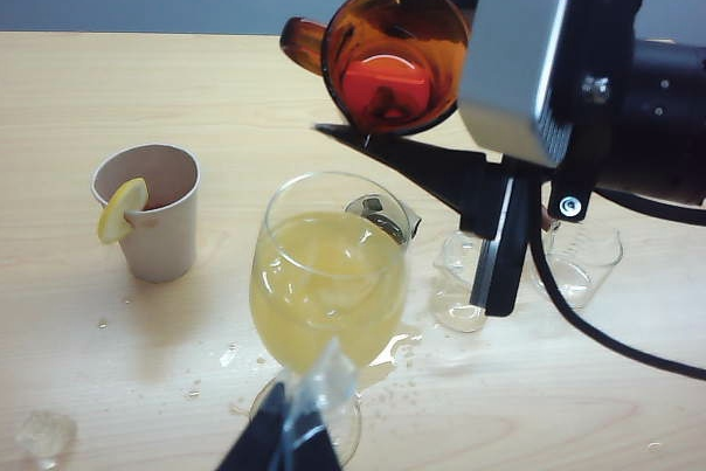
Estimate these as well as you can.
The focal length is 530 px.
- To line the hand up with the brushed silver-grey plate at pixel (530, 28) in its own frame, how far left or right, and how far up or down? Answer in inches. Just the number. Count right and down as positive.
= +2.0, -2.1
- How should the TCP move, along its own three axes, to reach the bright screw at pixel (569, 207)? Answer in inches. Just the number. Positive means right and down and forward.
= +3.7, +1.0, +4.4
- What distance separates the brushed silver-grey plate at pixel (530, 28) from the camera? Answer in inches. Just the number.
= 4.8
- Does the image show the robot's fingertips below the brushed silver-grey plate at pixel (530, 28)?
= yes
